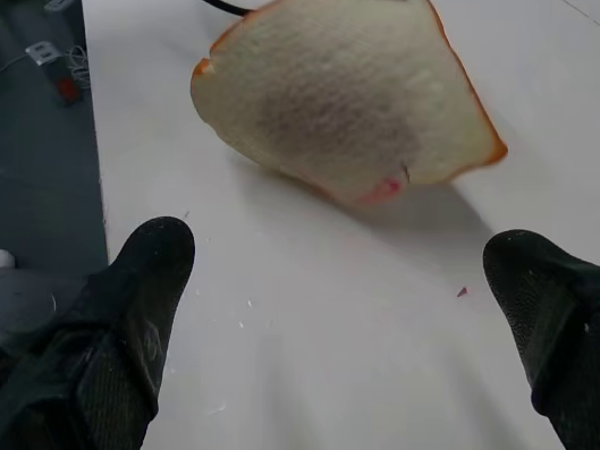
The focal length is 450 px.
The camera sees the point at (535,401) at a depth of 8.3 cm.
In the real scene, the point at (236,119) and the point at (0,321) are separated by 25.6 cm, point to point.
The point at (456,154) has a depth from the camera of 19.4 cm.
